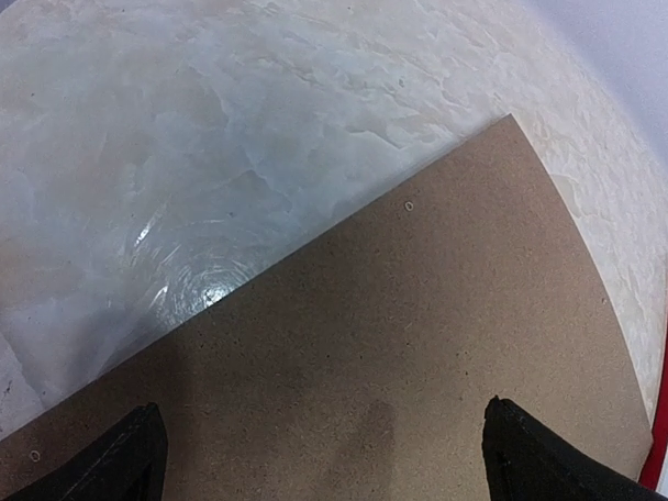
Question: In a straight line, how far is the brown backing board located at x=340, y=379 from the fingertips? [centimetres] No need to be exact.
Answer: About 4 cm

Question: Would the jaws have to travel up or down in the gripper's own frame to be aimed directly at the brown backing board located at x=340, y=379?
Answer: Down

